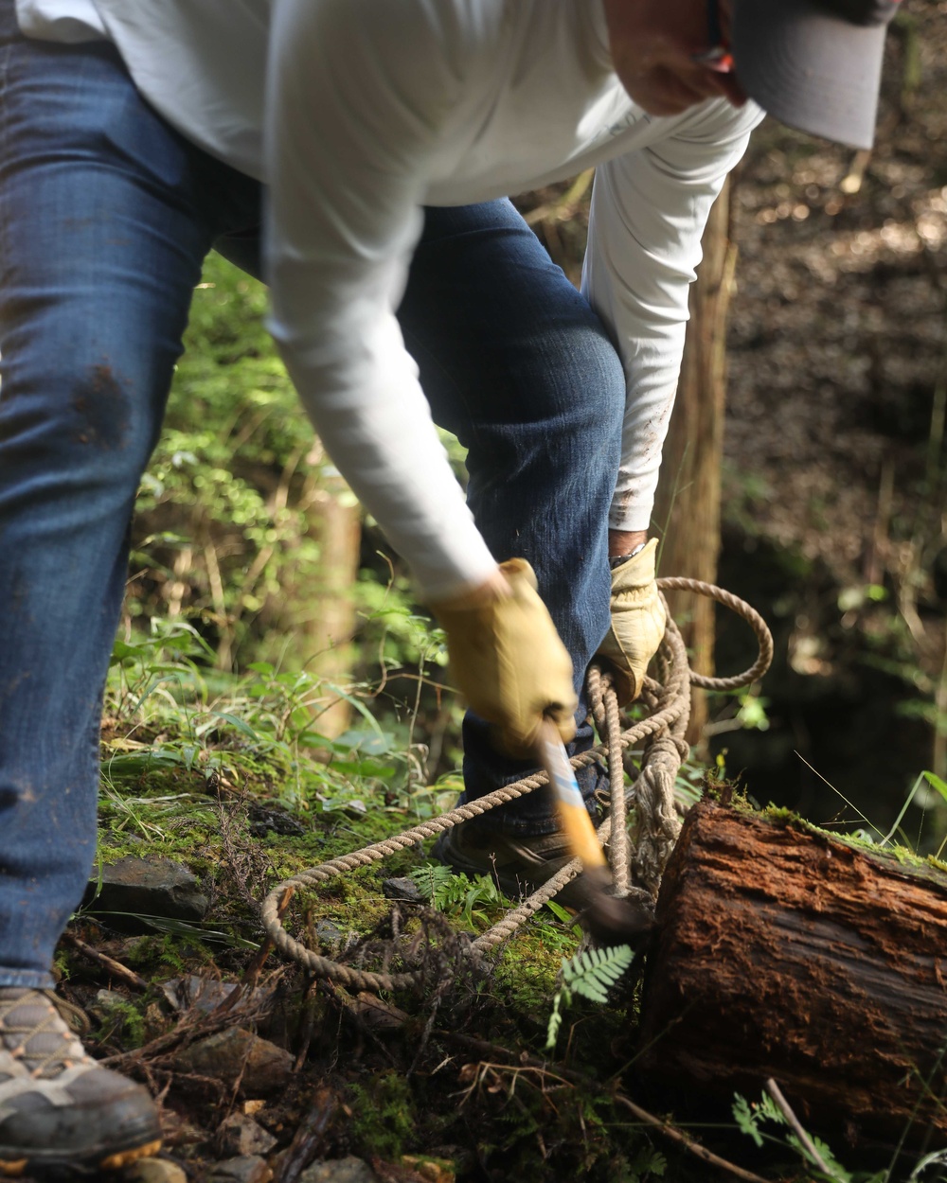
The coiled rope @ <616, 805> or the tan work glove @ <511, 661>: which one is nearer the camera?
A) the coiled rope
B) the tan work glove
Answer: B
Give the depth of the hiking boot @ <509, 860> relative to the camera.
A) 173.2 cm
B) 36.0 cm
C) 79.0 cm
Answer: A
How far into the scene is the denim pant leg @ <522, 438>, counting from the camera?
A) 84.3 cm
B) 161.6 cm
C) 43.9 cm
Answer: B
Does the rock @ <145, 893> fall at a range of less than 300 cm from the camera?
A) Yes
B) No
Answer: A
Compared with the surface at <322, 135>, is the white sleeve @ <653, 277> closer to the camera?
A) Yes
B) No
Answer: B
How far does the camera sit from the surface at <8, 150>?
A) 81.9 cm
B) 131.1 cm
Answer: B
